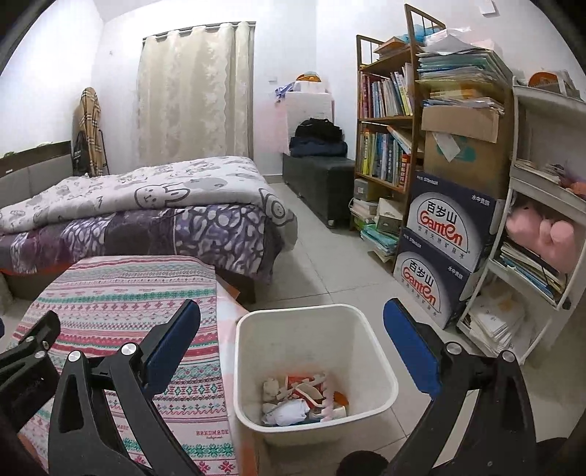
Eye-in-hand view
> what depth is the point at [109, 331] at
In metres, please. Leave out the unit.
0.295
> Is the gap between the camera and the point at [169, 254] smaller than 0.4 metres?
No.
